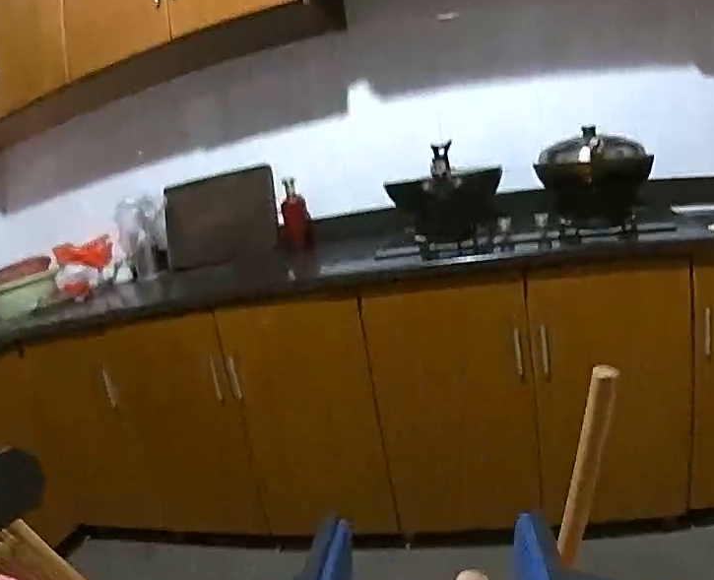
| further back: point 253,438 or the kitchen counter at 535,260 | point 253,438 |
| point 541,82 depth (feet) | 5.7 |
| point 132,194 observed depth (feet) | 7.1 |
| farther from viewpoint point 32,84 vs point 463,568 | point 32,84 |
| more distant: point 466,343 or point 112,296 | point 112,296 |
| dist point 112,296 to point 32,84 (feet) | 2.6 |
